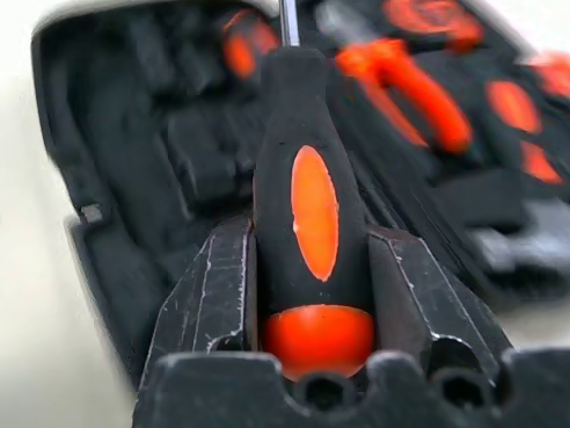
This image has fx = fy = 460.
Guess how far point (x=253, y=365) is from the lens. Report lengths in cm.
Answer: 6.2 cm or so.
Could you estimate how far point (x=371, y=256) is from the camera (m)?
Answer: Estimated at 0.091 m.
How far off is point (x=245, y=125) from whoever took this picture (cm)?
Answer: 23.7 cm, roughly.
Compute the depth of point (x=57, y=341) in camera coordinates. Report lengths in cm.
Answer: Maybe 18.2 cm.
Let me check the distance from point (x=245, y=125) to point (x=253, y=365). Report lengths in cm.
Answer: 18.7 cm
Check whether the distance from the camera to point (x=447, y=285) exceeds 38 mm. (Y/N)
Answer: Y
